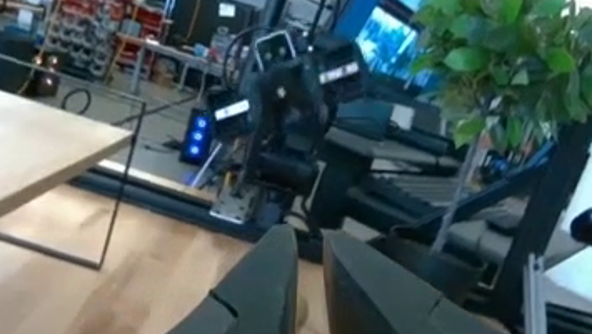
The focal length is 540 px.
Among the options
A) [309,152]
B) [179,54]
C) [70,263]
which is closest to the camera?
[70,263]

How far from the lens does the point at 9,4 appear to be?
11.327ft

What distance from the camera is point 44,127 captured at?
17.50 inches

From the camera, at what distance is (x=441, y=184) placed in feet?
3.392

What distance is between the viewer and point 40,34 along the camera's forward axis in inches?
141.10

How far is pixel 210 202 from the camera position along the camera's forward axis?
74.0cm

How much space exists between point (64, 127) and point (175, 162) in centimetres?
250.3

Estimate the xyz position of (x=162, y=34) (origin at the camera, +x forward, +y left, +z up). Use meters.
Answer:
(3.813, 0.965, 0.955)

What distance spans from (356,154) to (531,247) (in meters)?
0.330

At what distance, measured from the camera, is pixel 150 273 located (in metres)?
0.439

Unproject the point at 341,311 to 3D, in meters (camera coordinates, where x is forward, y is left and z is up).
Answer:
(0.093, -0.007, -0.024)

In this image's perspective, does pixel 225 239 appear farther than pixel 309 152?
No

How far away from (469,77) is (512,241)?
0.334m

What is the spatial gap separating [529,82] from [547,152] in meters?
0.269

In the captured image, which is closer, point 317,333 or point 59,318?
point 59,318

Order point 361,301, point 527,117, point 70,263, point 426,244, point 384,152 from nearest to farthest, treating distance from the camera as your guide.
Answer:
point 361,301 → point 70,263 → point 527,117 → point 426,244 → point 384,152

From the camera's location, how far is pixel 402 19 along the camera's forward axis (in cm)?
104.9

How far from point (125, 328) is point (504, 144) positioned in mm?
413

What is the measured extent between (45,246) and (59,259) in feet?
0.068

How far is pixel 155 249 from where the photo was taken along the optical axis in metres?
0.478

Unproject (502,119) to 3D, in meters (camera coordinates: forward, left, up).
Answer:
(0.564, -0.210, 0.049)

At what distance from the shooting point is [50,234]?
17.29 inches

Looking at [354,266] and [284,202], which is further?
[284,202]
